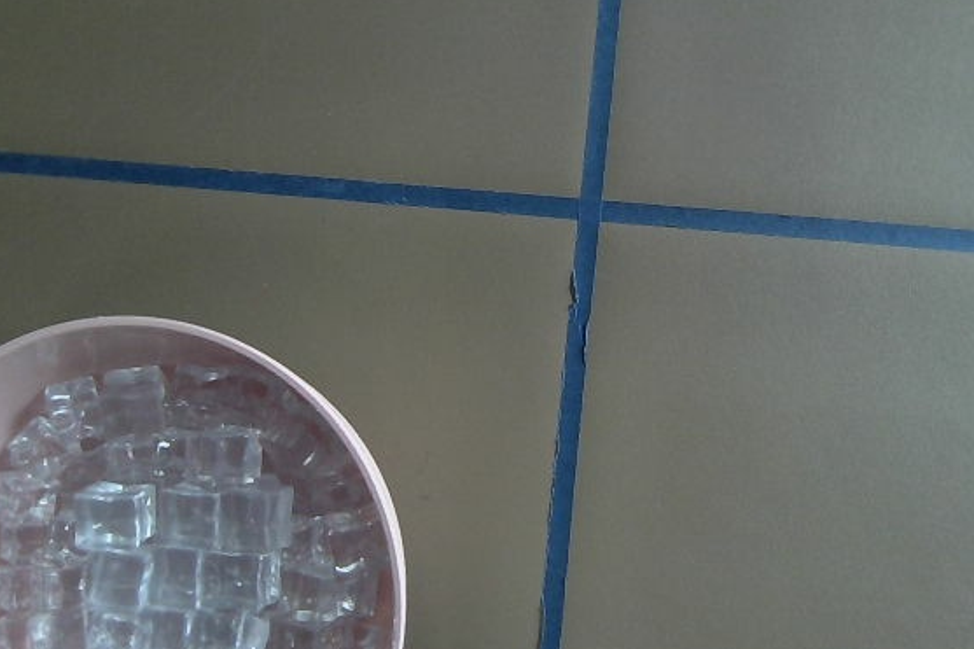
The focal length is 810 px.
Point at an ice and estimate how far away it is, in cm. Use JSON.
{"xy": [114, 513], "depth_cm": 31.9}
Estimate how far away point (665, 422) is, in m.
0.373
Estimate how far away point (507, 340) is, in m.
0.378
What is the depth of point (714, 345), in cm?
37.3
